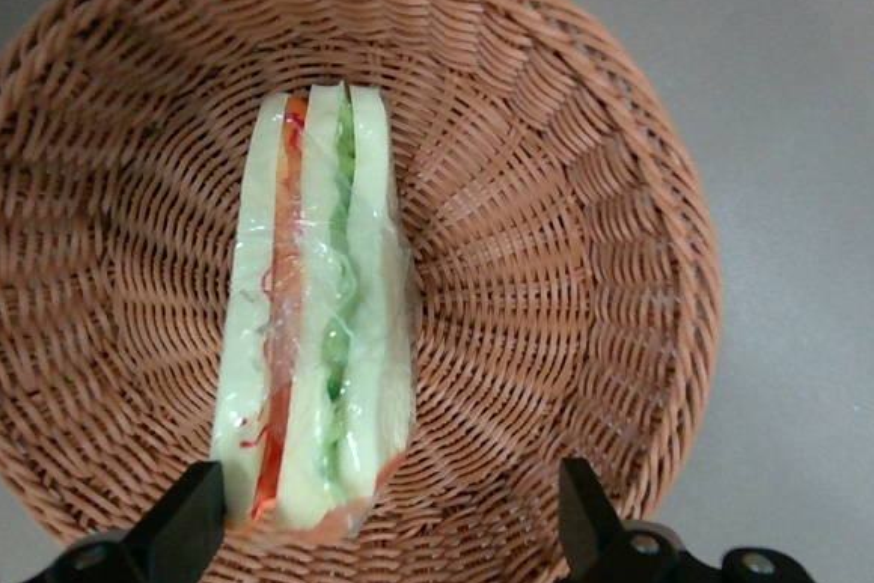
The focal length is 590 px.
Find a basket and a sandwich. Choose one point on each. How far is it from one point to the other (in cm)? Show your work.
Basket: at (576, 244), depth ~ 25.0 cm
Sandwich: at (309, 321), depth ~ 17.2 cm
Gap in the image plane ~ 9.5 cm
Depth gap = 25.0 - 17.2 = 7.8 cm
Total distance = sqrt(gap in the image plane**2 + depth gap**2) = sqrt(9.5**2 + 7.8**2) = 12.3 cm
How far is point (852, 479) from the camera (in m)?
0.282
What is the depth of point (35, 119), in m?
0.212
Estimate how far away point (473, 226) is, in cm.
24.7
